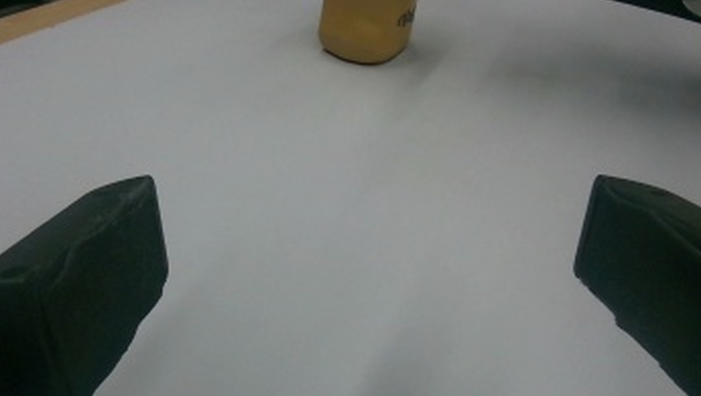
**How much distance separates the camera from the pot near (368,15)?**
About 32.1 cm.

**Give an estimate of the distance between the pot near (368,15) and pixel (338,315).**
About 22.9 cm.

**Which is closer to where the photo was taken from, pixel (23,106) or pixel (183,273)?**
Pixel (183,273).

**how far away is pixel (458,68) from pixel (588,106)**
About 10.1 cm.

